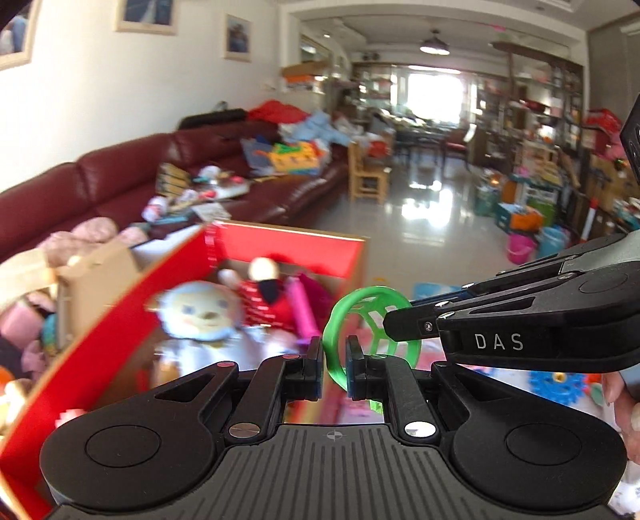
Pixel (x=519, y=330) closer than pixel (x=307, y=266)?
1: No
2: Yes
2
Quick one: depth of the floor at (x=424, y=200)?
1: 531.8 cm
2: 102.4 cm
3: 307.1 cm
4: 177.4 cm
3
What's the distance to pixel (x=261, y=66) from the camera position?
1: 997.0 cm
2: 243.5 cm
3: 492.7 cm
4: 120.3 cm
2
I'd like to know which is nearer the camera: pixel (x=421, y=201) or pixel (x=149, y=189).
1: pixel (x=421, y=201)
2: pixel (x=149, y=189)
2
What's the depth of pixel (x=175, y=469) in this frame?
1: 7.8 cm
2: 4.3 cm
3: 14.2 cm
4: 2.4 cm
2
